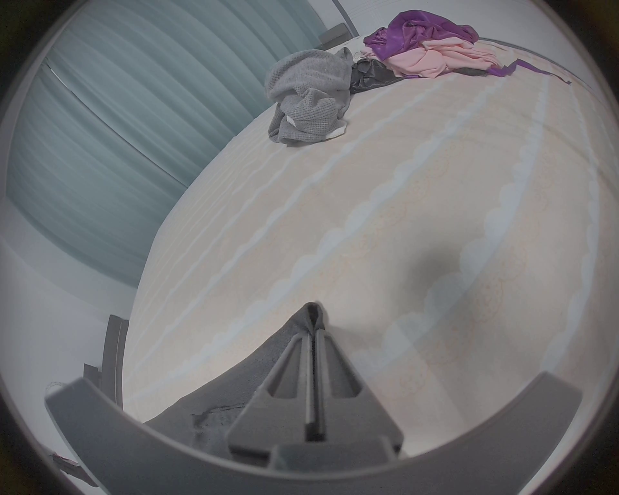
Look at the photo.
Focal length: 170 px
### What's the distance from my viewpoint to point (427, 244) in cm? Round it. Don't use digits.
nine centimetres

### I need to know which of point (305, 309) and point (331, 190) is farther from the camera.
point (331, 190)

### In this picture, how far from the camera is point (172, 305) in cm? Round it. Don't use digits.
twenty-three centimetres

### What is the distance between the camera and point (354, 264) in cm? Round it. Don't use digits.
ten centimetres

